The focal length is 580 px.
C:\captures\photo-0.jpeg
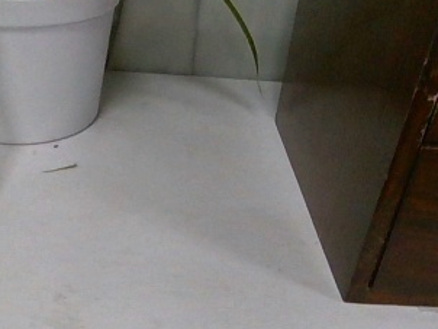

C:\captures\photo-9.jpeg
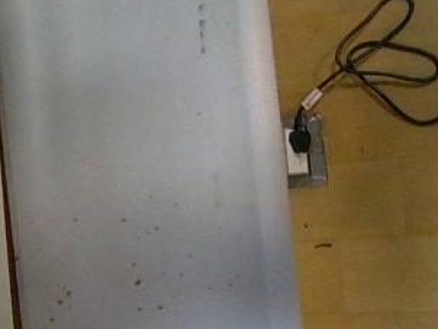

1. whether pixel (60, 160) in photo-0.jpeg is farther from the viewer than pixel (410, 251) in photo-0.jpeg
yes
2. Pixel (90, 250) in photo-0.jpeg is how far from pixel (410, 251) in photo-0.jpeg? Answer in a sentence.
Pixel (90, 250) in photo-0.jpeg lies at a distance from pixel (410, 251) in photo-0.jpeg of about 20.0 centimeters.
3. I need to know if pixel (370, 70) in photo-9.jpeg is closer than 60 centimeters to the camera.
no
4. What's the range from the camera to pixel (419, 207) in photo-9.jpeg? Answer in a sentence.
The z-distance from the camera to pixel (419, 207) in photo-9.jpeg is 94.5 centimeters.
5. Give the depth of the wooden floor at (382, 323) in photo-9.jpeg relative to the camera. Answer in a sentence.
Judging by eye, the wooden floor at (382, 323) in photo-9.jpeg is 94.9 centimeters from the camera.
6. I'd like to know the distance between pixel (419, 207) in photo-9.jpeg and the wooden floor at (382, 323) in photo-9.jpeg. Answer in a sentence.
Taking depth into account, pixel (419, 207) in photo-9.jpeg and the wooden floor at (382, 323) in photo-9.jpeg are 19.4 centimeters apart.
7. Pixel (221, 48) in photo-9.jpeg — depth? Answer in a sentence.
Pixel (221, 48) in photo-9.jpeg appears at a camera distance of 24.5 centimeters.
